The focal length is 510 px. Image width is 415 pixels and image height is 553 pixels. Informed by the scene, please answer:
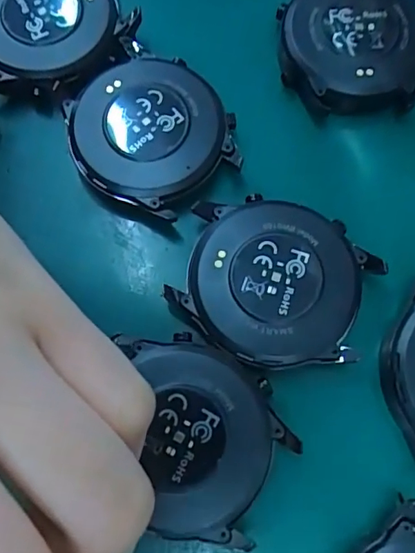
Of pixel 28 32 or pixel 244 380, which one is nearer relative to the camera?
pixel 244 380

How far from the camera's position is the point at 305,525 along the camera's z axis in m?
0.127

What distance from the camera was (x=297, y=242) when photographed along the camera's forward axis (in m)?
0.132

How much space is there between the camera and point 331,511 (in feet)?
0.422

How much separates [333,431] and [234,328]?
0.037 metres

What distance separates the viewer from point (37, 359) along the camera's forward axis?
0.308 ft

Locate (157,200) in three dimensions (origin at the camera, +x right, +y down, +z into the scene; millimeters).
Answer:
(-13, -21, 137)

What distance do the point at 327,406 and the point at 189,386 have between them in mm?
37

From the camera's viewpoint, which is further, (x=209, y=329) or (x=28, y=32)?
(x=28, y=32)

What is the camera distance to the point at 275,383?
128mm

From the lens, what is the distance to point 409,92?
149 mm

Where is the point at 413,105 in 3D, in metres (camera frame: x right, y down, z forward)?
(0.062, -0.052, 0.152)

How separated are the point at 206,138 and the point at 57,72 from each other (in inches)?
1.89

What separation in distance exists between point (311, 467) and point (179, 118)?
3.93 inches

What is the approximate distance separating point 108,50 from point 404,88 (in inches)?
3.48

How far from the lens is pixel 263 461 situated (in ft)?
0.403

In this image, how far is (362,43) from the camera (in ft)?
0.490

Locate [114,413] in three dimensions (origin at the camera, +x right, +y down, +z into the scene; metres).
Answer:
(-0.017, 0.026, 0.095)

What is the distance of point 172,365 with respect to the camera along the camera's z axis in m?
0.126

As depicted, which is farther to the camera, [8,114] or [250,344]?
[8,114]
